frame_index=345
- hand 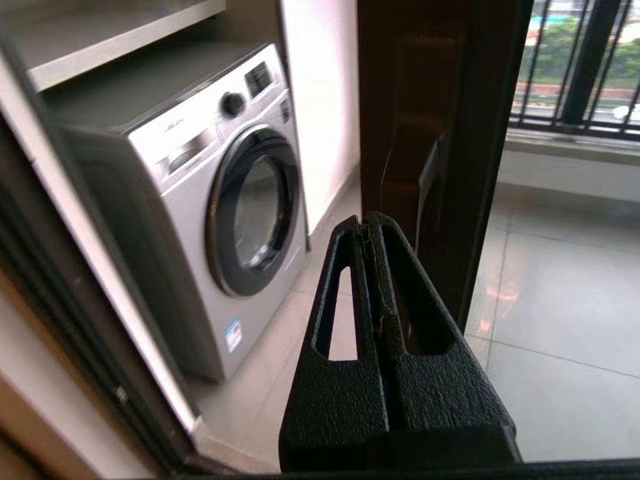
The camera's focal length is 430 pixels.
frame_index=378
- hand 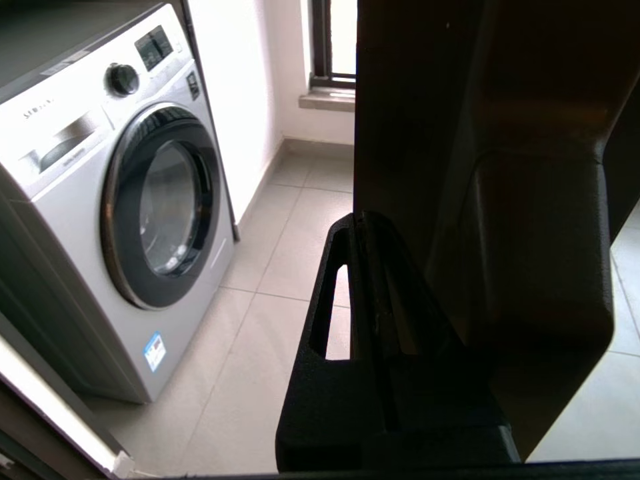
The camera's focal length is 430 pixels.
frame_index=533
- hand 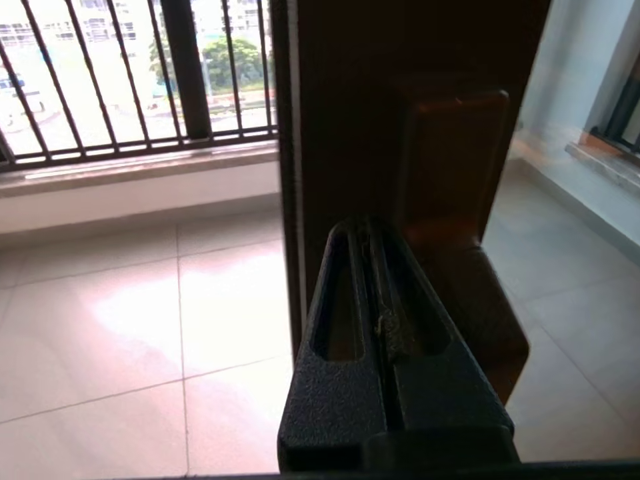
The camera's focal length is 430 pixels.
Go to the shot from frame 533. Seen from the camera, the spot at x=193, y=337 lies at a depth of 1418mm.
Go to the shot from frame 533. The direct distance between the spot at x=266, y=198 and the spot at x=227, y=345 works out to 825mm.
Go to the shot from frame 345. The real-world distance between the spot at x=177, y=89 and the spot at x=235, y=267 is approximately 455mm.
